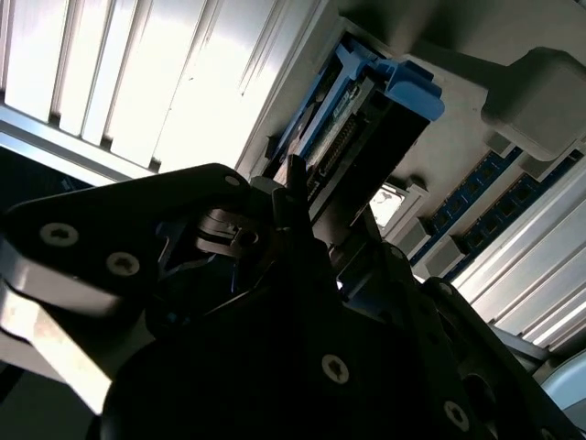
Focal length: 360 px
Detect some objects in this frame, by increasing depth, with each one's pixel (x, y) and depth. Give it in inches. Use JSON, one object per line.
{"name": "blue RAM module", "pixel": [492, 166], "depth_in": 10.2}
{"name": "blue RAM module", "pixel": [526, 190], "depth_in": 10.5}

